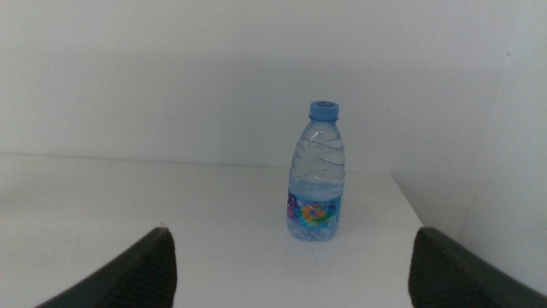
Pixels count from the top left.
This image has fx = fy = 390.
How long do you think the bottle at x=316, y=178 is? Answer in mm. Roughly is fine. -> 166
Let's figure out how wide the bottle at x=316, y=178 is. Answer in mm. Roughly is fine. -> 63
